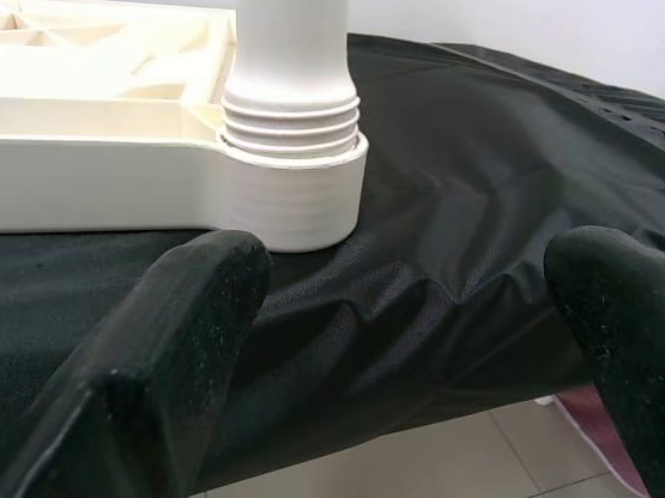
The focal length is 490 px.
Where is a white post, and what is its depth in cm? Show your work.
Location: (290, 102)
Opposite edges: (225, 85), (352, 85)
Size in the image = 352 - 225 = 127 px
Real size: about 4.4 cm
Depth = focal length * real size / size in the image = 490 * 4.4 / 127 = 17.0 cm
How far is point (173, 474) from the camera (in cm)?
6.4
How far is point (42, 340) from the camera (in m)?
0.132
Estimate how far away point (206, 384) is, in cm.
7.3
